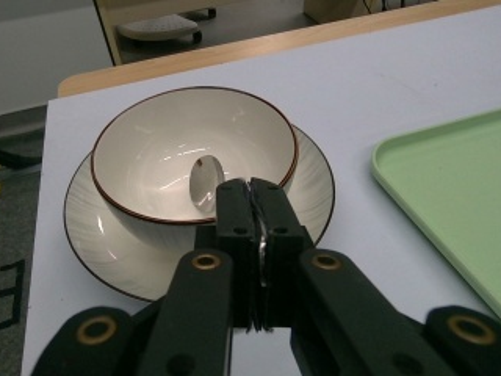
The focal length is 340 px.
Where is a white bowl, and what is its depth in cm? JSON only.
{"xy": [190, 122], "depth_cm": 23.4}
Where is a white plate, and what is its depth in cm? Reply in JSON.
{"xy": [132, 265], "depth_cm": 20.8}
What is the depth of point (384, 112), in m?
0.317
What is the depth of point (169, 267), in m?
0.208
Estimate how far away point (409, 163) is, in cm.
26.5
